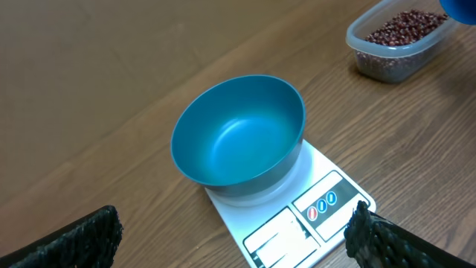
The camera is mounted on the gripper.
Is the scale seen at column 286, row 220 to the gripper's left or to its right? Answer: right
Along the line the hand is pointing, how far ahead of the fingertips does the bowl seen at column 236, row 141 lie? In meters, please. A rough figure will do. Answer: approximately 0.24 meters
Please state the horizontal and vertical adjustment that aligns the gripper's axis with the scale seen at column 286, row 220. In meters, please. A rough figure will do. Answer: 0.06 meters right, then 0.14 meters down
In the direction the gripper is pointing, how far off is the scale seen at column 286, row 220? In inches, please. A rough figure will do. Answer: approximately 5 inches
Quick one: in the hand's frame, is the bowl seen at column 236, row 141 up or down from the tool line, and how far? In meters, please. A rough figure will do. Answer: 0.09 meters down
